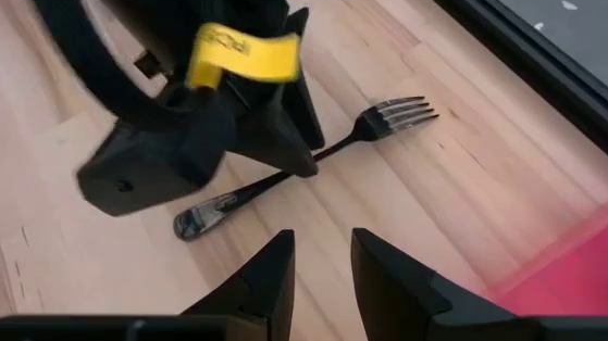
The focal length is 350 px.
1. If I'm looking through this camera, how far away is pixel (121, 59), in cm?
~29.1 centimetres.
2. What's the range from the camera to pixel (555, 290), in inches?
~8.4 inches.
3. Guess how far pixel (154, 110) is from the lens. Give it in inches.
~3.5 inches.
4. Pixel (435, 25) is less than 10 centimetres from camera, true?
No.
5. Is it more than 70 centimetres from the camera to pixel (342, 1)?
No.
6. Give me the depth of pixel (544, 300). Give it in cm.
~21.1 centimetres.
